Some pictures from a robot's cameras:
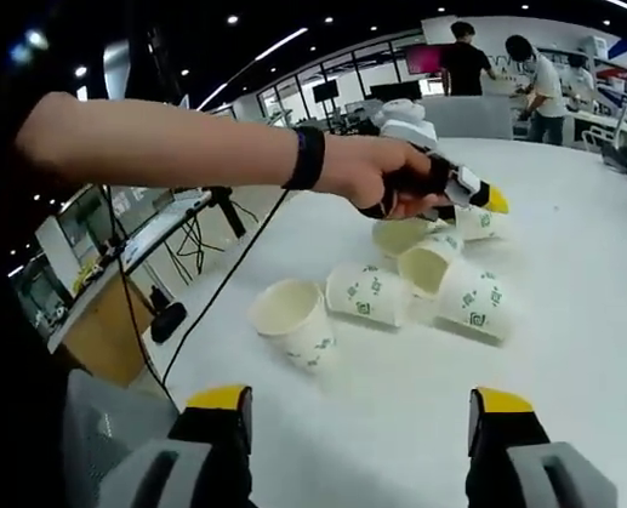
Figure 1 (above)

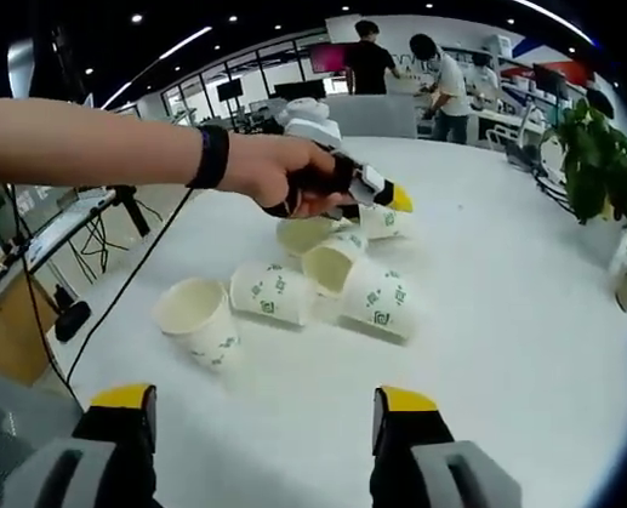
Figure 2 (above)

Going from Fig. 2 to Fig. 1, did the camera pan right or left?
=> left
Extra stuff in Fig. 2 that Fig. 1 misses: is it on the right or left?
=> right
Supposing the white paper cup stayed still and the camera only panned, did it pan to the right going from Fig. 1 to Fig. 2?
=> yes
